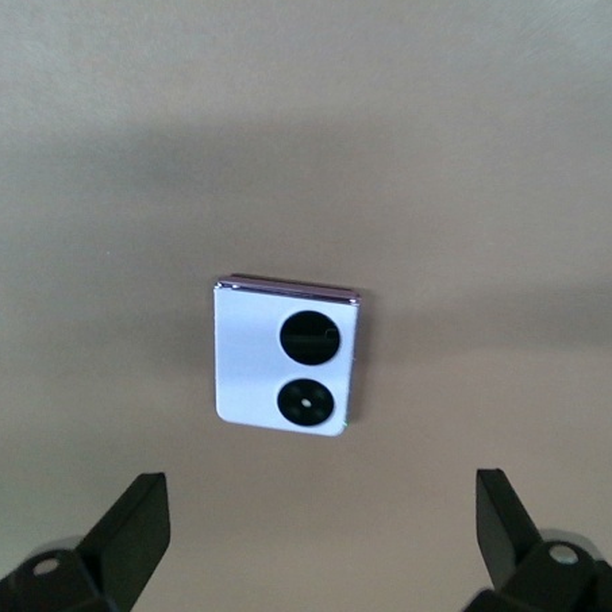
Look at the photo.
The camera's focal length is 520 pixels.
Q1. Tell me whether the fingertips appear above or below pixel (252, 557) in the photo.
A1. Above

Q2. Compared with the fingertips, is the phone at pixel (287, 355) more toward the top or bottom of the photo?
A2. Top

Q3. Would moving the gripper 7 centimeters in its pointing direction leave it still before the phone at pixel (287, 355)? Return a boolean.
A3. True

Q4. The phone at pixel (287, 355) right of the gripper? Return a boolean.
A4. False

